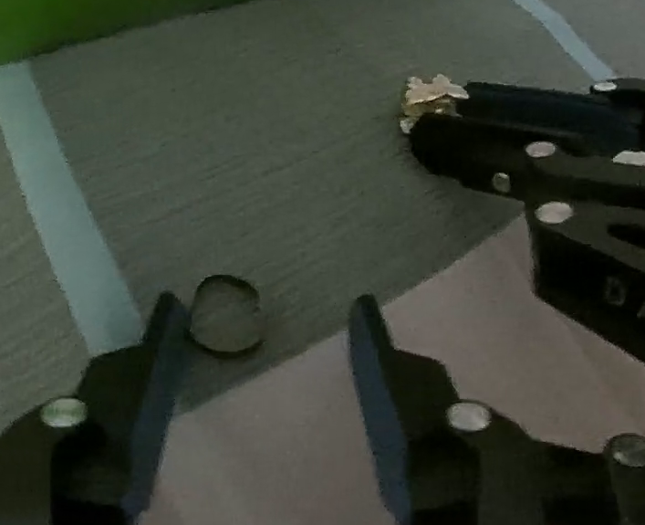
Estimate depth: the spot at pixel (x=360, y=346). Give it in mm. Roughly 115 mm.
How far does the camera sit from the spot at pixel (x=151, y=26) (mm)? It's roughly 168 mm from the lens.
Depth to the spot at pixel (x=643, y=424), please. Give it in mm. Close to 140 mm.
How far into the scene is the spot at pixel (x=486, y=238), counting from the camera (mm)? That's 157 mm.
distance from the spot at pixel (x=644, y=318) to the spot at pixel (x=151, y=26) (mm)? I'd say 165 mm.
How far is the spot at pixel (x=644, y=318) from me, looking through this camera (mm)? Close to 82 mm.
